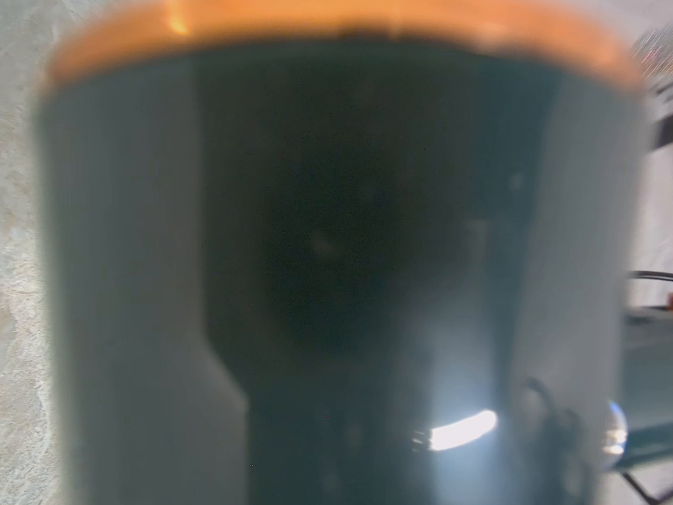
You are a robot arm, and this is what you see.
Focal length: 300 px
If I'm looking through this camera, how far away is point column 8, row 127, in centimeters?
22.4cm
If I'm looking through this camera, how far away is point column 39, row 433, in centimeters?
19.8cm
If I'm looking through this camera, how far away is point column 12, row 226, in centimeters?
21.4cm
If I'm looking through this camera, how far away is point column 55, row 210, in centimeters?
19.8cm
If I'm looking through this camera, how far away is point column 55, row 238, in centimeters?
19.9cm
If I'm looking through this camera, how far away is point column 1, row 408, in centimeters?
19.3cm
